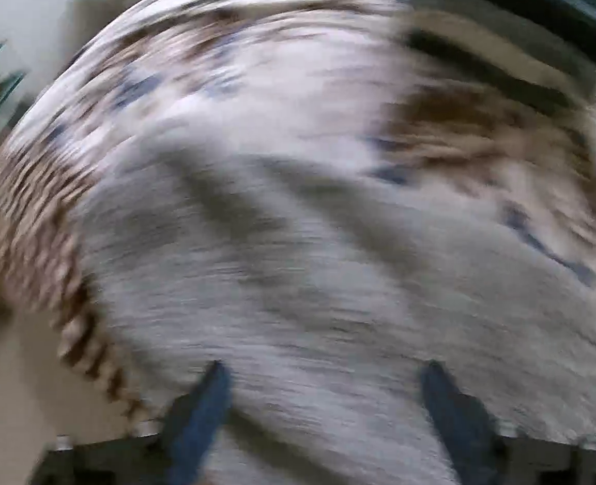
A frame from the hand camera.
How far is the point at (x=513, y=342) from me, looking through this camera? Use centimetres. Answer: 19.4 centimetres
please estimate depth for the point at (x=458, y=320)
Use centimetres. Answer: 20.8 centimetres
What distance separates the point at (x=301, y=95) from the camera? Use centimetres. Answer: 35.2 centimetres
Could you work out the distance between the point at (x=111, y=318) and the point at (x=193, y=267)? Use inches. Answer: 3.9 inches
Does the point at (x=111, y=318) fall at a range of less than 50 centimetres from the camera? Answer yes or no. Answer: yes
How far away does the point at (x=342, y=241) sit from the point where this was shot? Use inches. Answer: 9.4 inches
